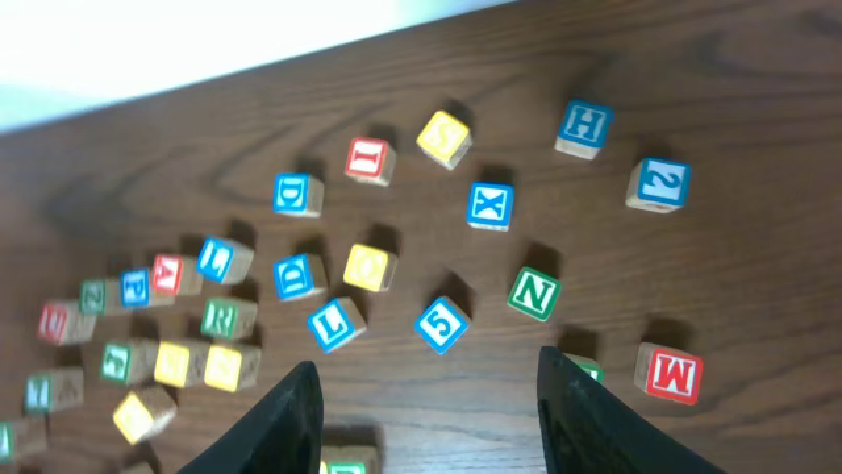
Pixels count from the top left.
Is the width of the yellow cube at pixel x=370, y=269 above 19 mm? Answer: yes
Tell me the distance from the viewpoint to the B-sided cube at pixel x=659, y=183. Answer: around 287 mm
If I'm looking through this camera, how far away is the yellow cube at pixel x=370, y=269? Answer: around 325 mm
